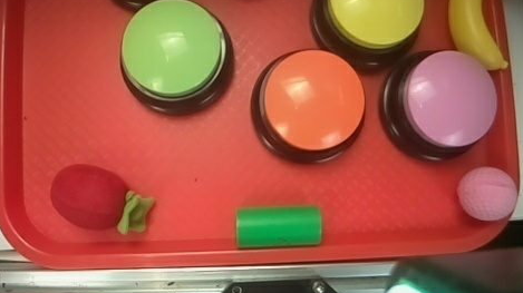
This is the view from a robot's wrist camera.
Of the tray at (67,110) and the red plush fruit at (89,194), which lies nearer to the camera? Closer: the red plush fruit
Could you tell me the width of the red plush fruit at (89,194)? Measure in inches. I'd put it at 1.6 in.
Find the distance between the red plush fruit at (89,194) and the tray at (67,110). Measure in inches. Looks like 3.2 in.
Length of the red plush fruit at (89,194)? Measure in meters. It's 0.067 m long.
